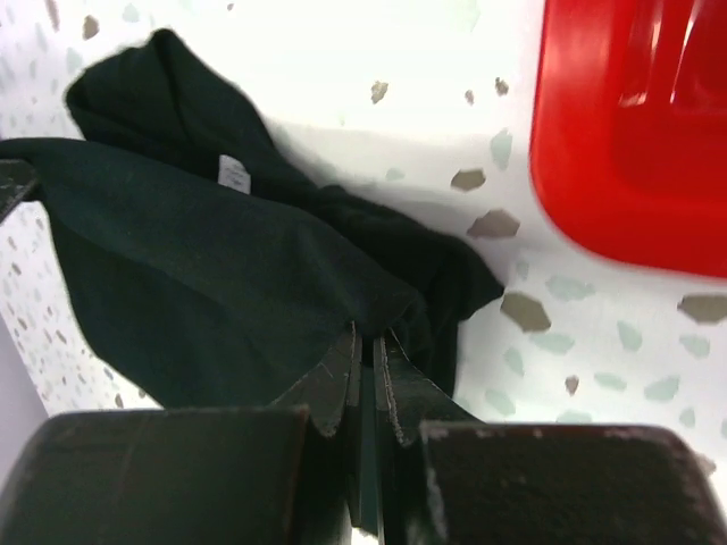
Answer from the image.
Camera distance of pixel 82,76 (inches)? Leave out the unit. Answer: 9.7
Camera distance of pixel 11,251 (inches)? Leave out the unit. Answer: 19.1
Camera distance of pixel 128,56 (inches)? Leave out the unit. Answer: 9.3
Camera distance of pixel 323,22 (inches)? Leave out the unit. Answer: 7.1
Camera distance of pixel 392,41 (inches)? Leave out the unit. Answer: 6.6
Camera distance of pixel 479,145 (inches)? Leave out the unit. Answer: 6.5
